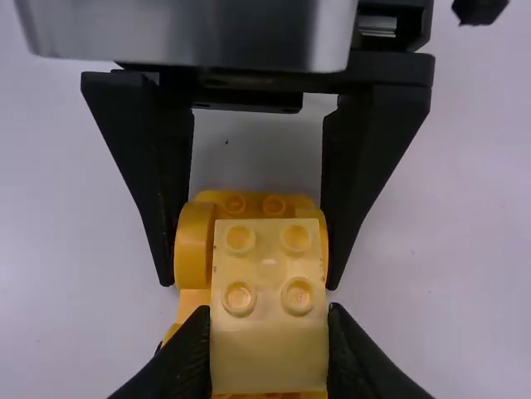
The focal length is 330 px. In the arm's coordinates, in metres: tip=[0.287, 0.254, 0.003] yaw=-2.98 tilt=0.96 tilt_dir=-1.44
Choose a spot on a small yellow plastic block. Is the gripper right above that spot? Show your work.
Small yellow plastic block: at (268, 302)
Spot straight below the gripper: (268, 322)
Gap right in the picture ≈ 0.000 m
Gap up in the picture ≈ 0.004 m
Picture right, in the arm's axes = (cos(yaw), sin(yaw)) = (cos(-2.98), sin(-2.98)) = (-0.987, -0.161)
Picture up, in the arm's axes = (-sin(yaw), cos(yaw)) = (0.161, -0.987)
Move = gap right × picture right + gap up × picture up = 0.000 × (-0.987, -0.161) + 0.004 × (0.161, -0.987) = (0.001, -0.004) m
Target = tip + move = (0.287, 0.254) + (0.001, -0.004) = (0.288, 0.250) m
Distance to move = √(0.001² + (-0.004)²) = 0.004 m
Lined up (within 0.02 m)? 0.004 < 0.02, so yes
